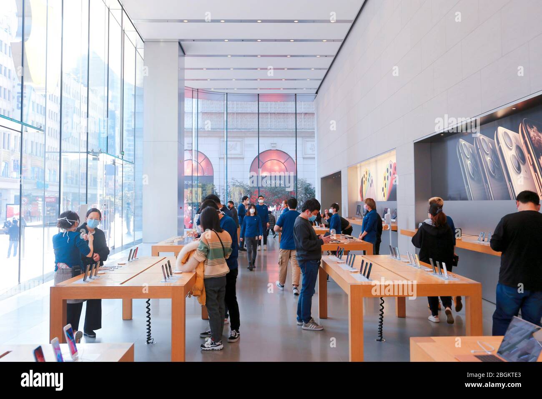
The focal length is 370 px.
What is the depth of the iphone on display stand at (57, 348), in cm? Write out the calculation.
Edge pixels: (53, 338), (60, 362)
True size: about 12.1 cm
Apparent size = sqrt((60 - 53)^2 + (362 - 338)^2) = 25 px
Distance from the camera = focal length * true size / apparent size = 370 * 12.1 / 25 = 179.1 cm
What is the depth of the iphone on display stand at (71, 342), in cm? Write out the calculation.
Edge pixels: (67, 324), (77, 359)
True size: about 19.0 cm
Apparent size = sqrt((77 - 67)^2 + (359 - 324)^2) = 36 px
Distance from the camera = focal length * true size / apparent size = 370 * 19.0 / 36 = 195.3 cm
